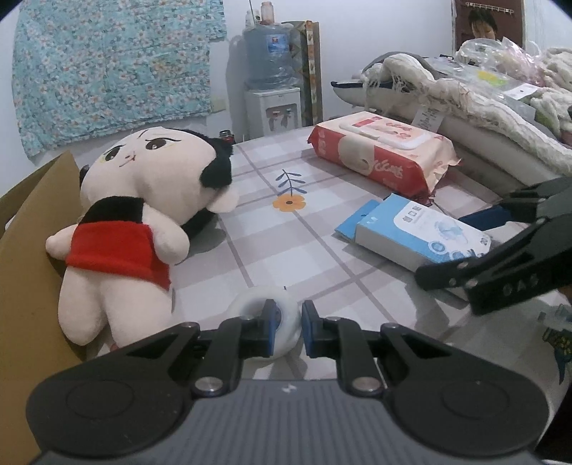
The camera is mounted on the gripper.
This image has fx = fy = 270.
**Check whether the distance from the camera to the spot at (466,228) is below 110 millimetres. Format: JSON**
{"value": false}

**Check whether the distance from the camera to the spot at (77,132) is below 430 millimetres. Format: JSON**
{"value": false}

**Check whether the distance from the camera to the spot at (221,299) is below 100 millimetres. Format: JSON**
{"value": false}

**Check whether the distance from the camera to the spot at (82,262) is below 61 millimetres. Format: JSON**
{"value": false}

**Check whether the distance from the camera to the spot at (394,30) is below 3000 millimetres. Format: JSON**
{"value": true}

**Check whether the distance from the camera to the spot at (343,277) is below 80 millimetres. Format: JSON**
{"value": false}

